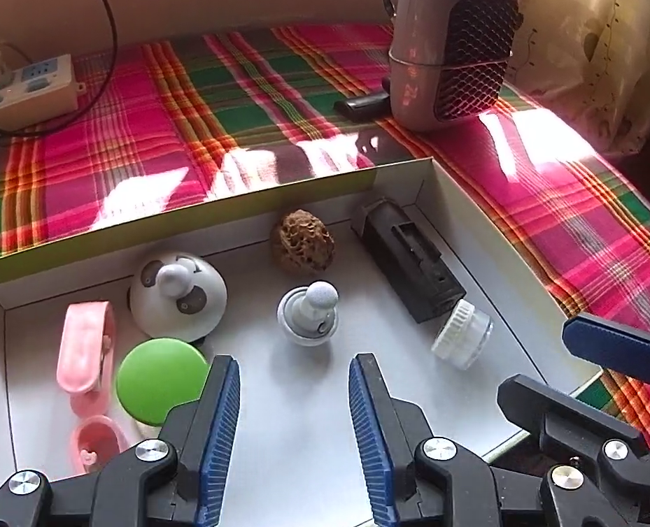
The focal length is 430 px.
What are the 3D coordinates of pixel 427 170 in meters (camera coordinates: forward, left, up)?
(0.234, -0.058, 0.052)

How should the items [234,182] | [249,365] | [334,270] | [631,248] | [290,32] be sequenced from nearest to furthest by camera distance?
[249,365], [334,270], [234,182], [631,248], [290,32]

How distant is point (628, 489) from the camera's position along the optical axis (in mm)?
74

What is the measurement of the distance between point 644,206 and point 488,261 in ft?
0.784

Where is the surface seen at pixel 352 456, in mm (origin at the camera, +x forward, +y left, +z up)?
(156, -12, -75)

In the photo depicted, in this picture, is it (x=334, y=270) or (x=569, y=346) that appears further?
(x=334, y=270)

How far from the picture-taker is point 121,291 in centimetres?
18.5

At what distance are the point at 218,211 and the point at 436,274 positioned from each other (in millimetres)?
104

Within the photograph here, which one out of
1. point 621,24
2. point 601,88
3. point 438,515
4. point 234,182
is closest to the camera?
point 438,515

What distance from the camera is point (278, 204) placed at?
0.203 m

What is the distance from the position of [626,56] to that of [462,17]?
0.539 meters

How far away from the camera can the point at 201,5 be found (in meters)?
0.380

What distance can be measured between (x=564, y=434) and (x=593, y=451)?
0.46 inches

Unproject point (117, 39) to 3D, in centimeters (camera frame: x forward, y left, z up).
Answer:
(34.8, 20.1, 22.2)

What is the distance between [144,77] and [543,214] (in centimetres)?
33.9

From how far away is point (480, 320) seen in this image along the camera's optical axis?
0.574 feet

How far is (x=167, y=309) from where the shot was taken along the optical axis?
0.544ft

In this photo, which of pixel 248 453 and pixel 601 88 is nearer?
pixel 248 453

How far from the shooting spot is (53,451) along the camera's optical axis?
0.438ft

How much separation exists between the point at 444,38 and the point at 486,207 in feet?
0.374

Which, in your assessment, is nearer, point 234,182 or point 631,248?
point 234,182

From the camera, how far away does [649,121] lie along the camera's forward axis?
0.598 m

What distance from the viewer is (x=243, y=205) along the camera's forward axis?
0.193 metres
